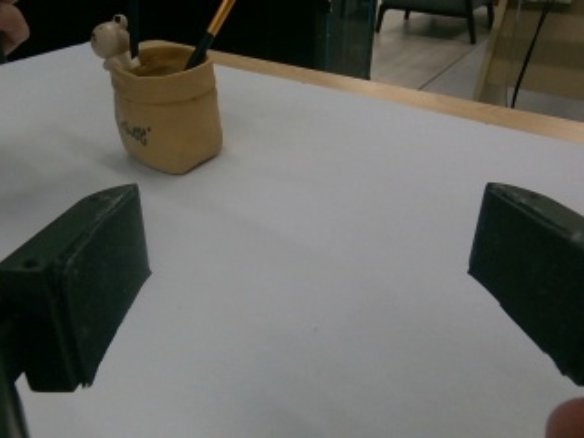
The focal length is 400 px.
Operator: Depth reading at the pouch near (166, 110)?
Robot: 27.1 centimeters.
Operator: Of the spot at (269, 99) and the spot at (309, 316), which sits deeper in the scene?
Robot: The spot at (269, 99).
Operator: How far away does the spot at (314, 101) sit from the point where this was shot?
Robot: 41.6 centimeters.
